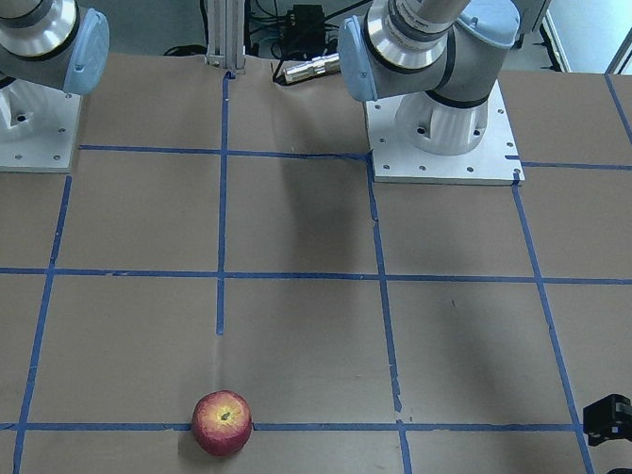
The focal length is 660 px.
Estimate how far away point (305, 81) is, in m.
1.168
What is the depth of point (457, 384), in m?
0.901
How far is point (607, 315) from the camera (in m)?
0.966
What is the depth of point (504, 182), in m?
1.083
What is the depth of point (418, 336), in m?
0.937
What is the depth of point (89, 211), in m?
1.020
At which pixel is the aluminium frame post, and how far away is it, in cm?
(225, 6), 109.2 cm
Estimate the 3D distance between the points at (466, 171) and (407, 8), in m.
0.344
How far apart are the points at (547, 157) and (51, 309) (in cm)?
84.5
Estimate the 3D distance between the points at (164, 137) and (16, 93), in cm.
23.6
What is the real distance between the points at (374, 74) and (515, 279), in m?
0.365
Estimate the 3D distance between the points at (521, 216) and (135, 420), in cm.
68.0
